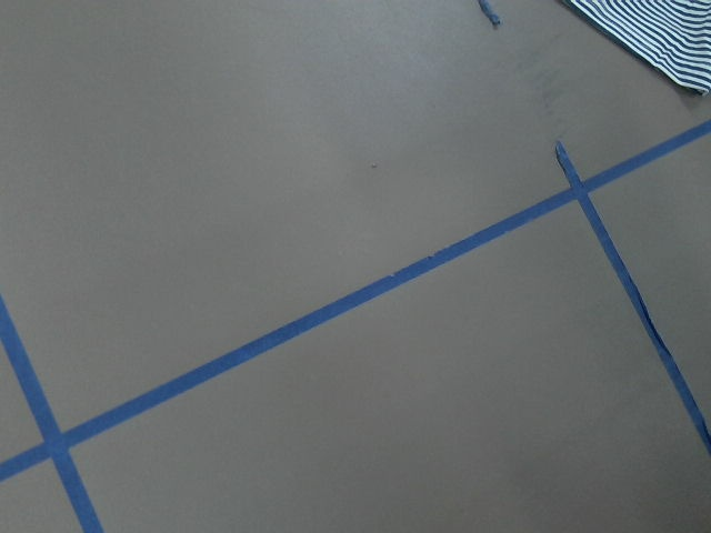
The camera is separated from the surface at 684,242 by 16 inches.
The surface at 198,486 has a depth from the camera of 13 inches.
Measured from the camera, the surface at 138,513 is 12 inches away.
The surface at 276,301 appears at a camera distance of 14 inches.
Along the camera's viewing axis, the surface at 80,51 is 14 inches out.
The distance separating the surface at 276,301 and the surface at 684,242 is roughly 13 inches.
